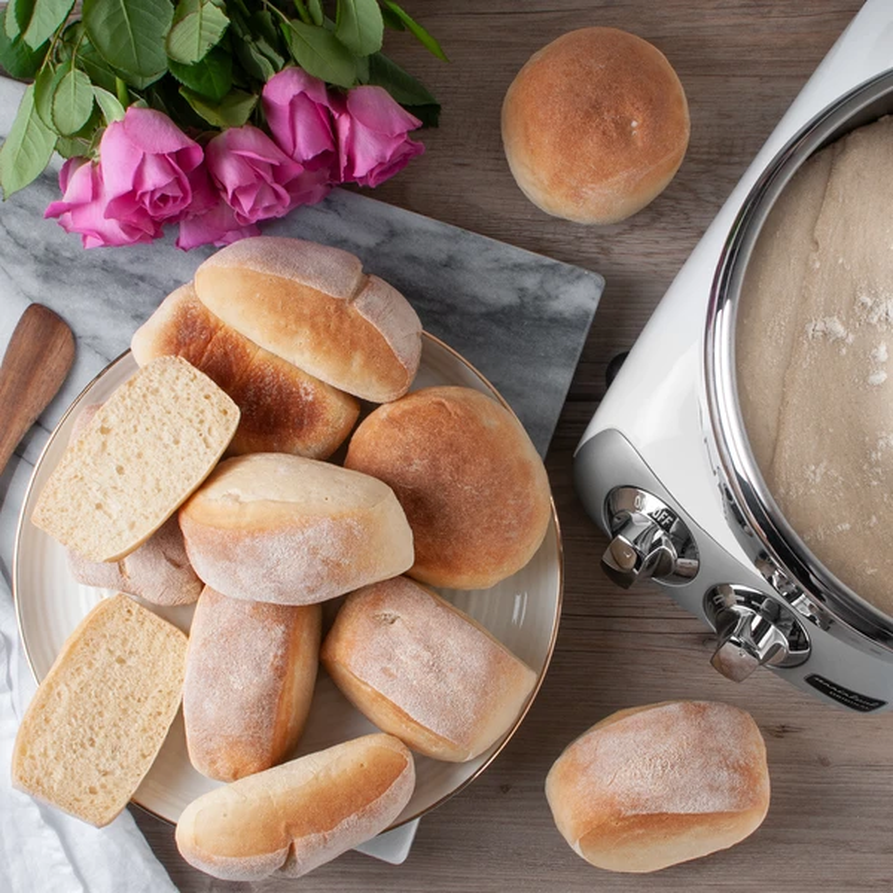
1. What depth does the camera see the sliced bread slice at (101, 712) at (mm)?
The camera is 739 millimeters from the sliced bread slice at (101, 712).
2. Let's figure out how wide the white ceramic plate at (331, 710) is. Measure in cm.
27.4 centimeters
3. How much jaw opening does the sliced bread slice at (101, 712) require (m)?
0.065 meters
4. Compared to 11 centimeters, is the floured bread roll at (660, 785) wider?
no
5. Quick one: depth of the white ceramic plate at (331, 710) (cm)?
The camera is 75.2 centimeters from the white ceramic plate at (331, 710).
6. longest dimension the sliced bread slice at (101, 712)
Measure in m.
Somewhere around 0.106 meters.
